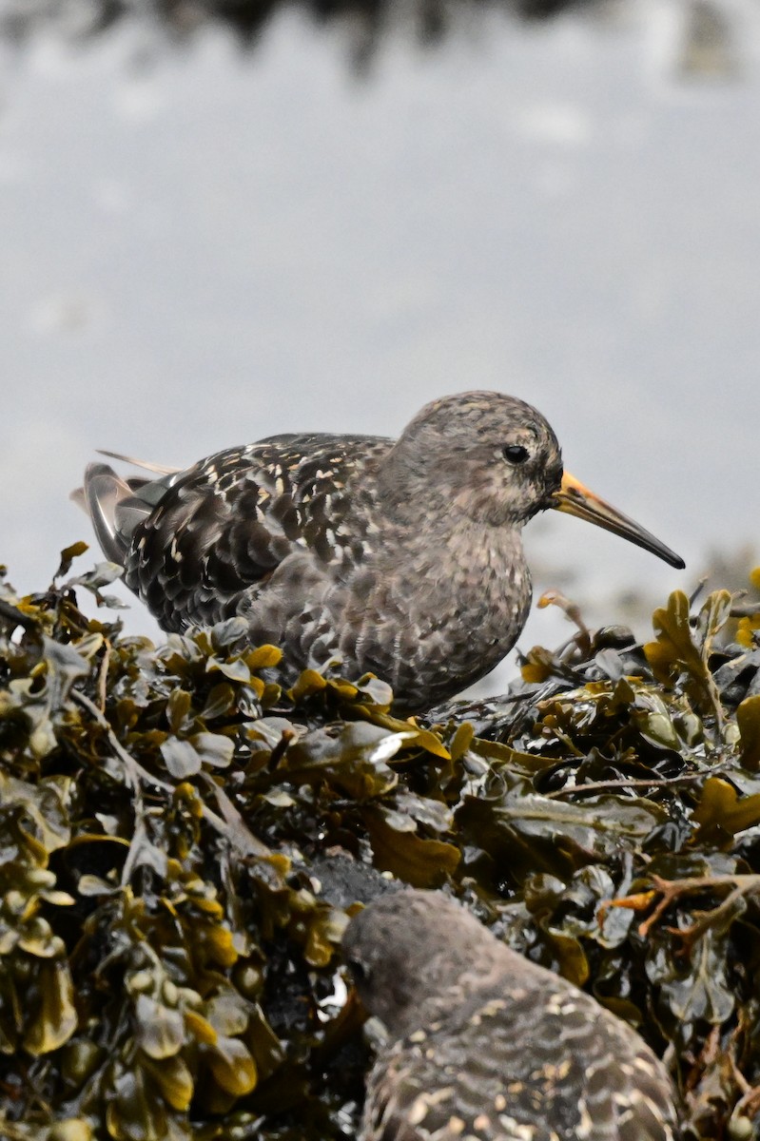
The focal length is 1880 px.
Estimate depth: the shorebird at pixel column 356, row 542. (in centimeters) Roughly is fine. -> Somewhere near 45 cm.
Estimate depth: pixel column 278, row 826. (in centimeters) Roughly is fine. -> Somewhere near 34 cm.
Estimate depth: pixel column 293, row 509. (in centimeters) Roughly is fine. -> Somewhere near 46 cm.
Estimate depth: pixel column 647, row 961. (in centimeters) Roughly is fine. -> Somewhere near 33 cm.
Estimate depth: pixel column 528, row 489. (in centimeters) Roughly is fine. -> Somewhere near 45 cm.
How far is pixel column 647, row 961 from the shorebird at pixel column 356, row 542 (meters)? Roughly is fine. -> Around 0.15 m, point to point.
